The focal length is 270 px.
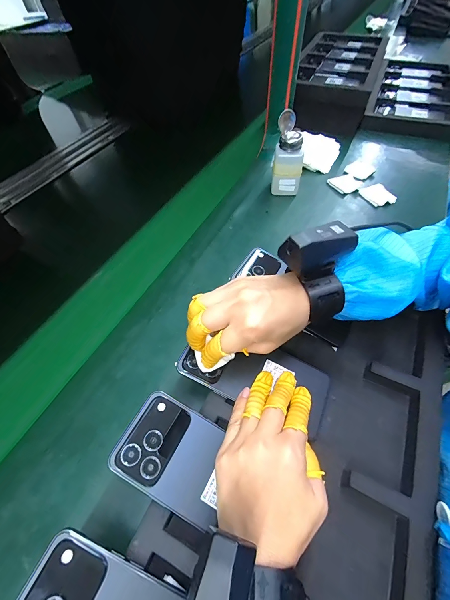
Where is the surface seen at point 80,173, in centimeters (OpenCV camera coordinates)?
(-58.3, -50.9, 107.8)

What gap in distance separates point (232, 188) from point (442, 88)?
69.8 cm

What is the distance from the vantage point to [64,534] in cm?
20.8

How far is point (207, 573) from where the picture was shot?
150 millimetres

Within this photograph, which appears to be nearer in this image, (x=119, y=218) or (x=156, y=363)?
(x=156, y=363)

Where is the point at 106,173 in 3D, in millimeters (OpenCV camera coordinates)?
(-488, -518, 1098)

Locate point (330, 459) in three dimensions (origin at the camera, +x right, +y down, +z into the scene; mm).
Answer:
(106, 160, 268)

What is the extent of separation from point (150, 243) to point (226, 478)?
359mm

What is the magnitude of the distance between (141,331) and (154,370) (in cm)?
6.3

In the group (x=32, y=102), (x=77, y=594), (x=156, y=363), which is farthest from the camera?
(x=32, y=102)

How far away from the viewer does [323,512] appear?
0.672ft

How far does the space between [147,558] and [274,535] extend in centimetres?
10.8

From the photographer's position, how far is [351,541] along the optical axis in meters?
0.236

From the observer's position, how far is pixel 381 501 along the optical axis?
0.756 feet

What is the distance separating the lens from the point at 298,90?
63.7 centimetres

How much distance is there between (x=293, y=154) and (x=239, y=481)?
485 mm

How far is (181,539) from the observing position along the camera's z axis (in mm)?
223

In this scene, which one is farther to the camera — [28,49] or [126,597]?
[28,49]

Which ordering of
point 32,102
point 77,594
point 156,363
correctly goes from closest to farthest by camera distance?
1. point 77,594
2. point 156,363
3. point 32,102

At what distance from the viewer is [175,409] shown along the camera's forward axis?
262mm

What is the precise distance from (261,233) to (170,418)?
338mm

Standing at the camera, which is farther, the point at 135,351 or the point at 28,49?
the point at 28,49

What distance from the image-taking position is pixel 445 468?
0.775 ft
